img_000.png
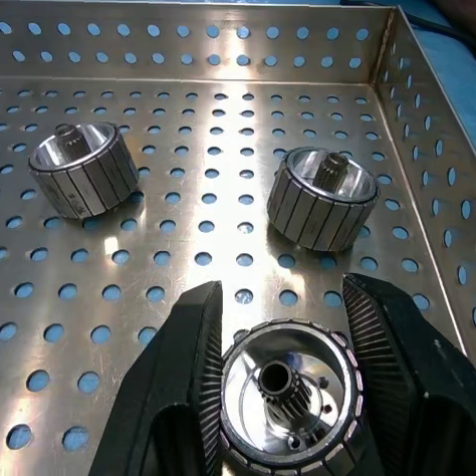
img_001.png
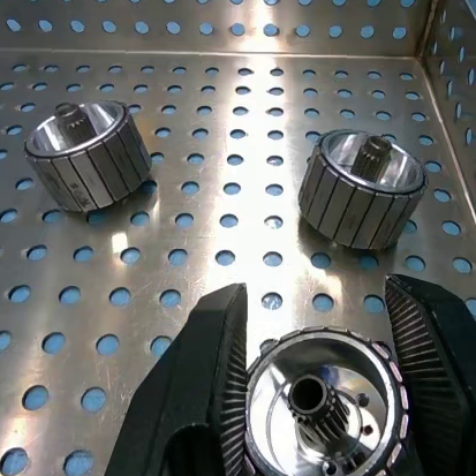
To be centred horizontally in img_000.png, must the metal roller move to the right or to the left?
right
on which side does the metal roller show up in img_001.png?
left
